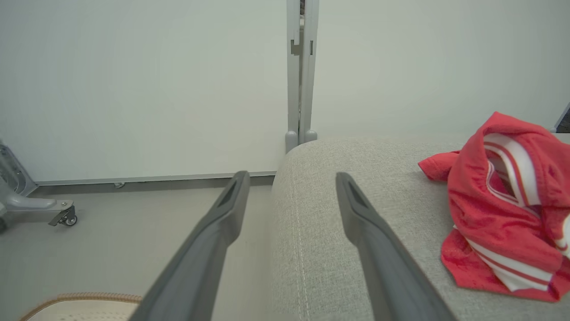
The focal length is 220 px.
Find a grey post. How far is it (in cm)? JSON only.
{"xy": [300, 66], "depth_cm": 61.8}
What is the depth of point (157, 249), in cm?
62.0
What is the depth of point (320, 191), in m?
0.304
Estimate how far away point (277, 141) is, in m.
0.732
